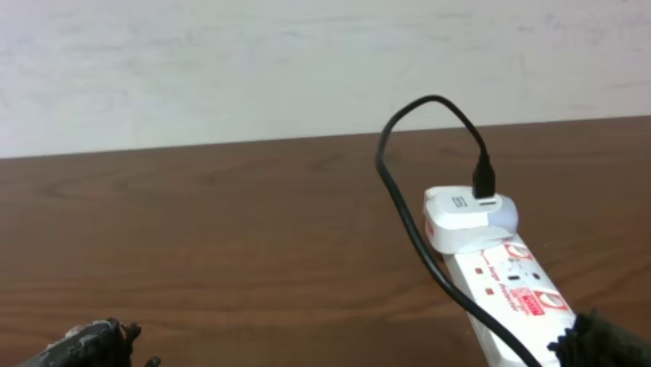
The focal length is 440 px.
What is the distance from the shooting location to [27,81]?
0.57 metres

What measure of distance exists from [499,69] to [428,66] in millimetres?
99

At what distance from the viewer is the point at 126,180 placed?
53.6 centimetres

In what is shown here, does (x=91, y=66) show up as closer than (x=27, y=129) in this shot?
Yes

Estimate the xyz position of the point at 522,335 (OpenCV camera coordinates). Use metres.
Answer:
(0.121, 0.093, 0.258)

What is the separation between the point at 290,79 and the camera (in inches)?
23.17

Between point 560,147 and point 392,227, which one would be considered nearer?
point 392,227

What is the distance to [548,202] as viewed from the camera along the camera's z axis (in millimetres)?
433

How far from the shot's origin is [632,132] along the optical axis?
56.3 cm

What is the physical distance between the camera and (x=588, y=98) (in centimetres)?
61.6

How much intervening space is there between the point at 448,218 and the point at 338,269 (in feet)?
0.33

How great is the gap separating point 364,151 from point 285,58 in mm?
159

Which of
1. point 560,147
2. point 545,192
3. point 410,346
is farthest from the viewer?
point 560,147

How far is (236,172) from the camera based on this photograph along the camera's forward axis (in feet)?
1.76

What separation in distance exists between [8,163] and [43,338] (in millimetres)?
392

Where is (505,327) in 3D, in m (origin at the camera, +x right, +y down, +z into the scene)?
(0.112, 0.089, 0.263)

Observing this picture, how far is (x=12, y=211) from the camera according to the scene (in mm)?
490

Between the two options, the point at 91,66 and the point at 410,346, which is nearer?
the point at 410,346

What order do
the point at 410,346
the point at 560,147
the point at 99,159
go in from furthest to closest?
the point at 99,159, the point at 560,147, the point at 410,346

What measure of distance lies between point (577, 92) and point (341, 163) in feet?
1.19

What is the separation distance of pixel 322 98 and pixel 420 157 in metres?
0.16

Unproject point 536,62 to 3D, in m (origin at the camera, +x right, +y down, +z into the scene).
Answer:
(0.287, -0.164, 0.588)

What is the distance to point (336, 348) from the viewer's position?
0.29 meters
